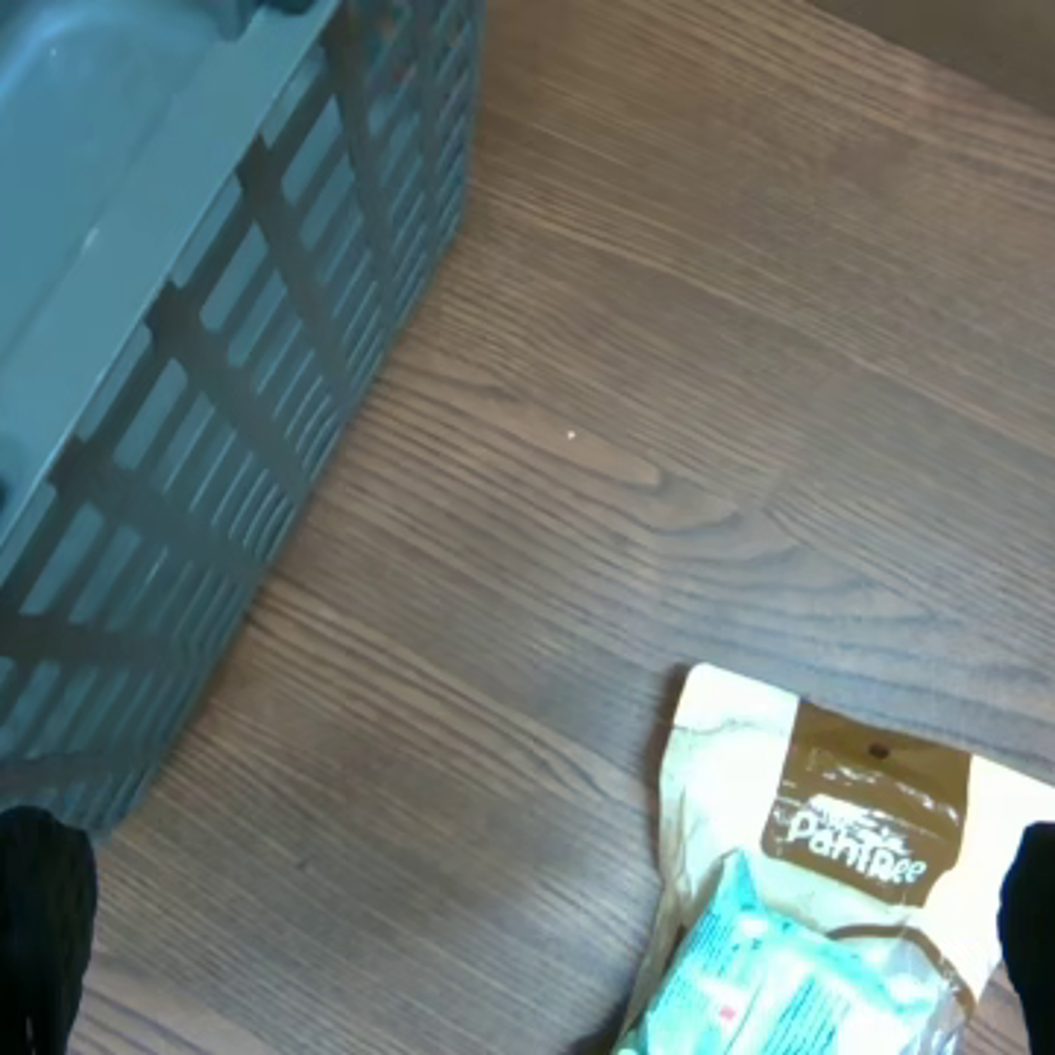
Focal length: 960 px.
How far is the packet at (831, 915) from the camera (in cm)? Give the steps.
Real size ≈ 12.7 cm
Edges: (659, 857), (992, 970)
Apparent size = √((992 - 659)² + (970 - 857)²) = 352 px
Distance = focal length · real size / apparent size = 960 · 12.7 / 352 = 34.6 cm
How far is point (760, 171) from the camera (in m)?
0.457
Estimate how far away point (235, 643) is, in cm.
40.5
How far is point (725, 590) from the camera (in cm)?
41.3
